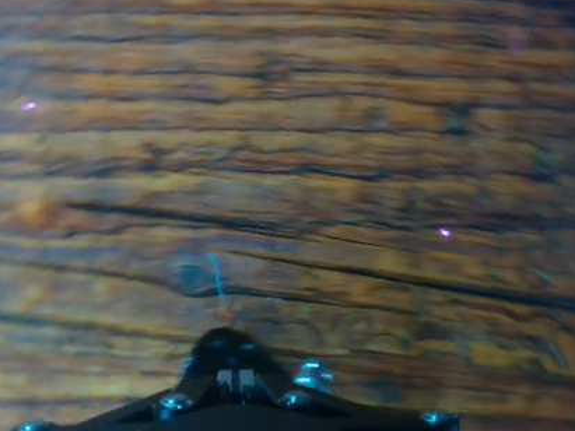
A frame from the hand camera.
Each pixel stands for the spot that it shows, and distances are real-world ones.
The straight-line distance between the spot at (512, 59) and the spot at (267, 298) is 26.4 centimetres.
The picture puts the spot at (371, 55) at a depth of 48.9 centimetres.
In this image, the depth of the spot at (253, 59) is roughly 48.2 centimetres.
